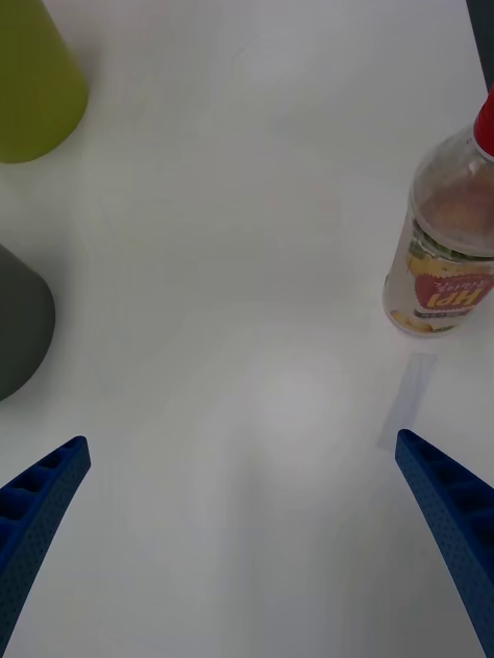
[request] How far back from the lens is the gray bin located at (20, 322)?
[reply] Looks like 35.4cm.
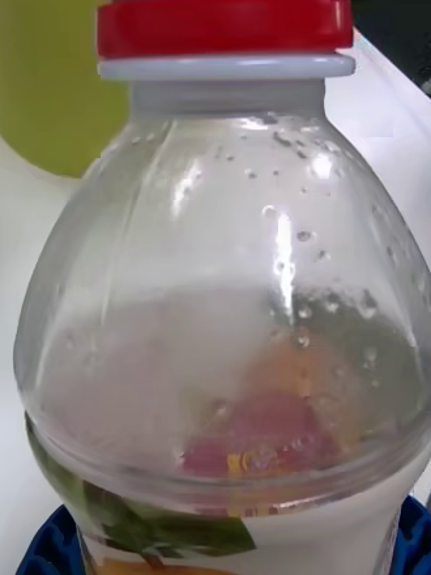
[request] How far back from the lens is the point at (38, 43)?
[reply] Looks like 35.9cm.
